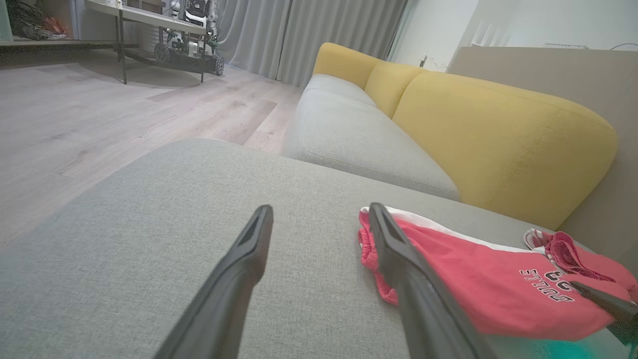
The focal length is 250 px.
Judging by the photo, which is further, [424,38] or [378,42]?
[378,42]

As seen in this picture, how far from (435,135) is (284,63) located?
248.8cm

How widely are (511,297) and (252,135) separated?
1.352m

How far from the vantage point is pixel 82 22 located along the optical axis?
1.506 m

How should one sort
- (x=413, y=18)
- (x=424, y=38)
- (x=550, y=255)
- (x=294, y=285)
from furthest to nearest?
(x=413, y=18) > (x=424, y=38) > (x=550, y=255) > (x=294, y=285)

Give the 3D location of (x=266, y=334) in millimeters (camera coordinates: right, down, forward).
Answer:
(-45, 141, 207)

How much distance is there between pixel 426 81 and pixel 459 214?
3.307 feet

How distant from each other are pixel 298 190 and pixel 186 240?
18.1 cm

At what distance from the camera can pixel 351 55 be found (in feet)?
7.546

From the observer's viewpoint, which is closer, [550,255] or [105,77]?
[550,255]

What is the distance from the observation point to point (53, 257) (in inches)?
8.43

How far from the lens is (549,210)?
671mm

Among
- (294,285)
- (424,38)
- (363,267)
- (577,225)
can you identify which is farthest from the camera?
(424,38)

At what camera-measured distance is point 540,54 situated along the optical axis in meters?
0.954

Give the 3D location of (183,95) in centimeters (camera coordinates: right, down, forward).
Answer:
(-92.0, -51.6, 164.5)

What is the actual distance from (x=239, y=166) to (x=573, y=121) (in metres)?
0.809

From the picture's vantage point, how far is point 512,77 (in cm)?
107.0

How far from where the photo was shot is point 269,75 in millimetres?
3078

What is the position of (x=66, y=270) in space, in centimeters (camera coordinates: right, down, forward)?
(-22.6, 9.0, 20.6)

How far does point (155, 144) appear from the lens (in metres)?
1.057

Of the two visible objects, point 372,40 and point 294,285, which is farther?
point 372,40

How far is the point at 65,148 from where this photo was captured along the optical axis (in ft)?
2.847

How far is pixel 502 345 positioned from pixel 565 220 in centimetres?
70.9
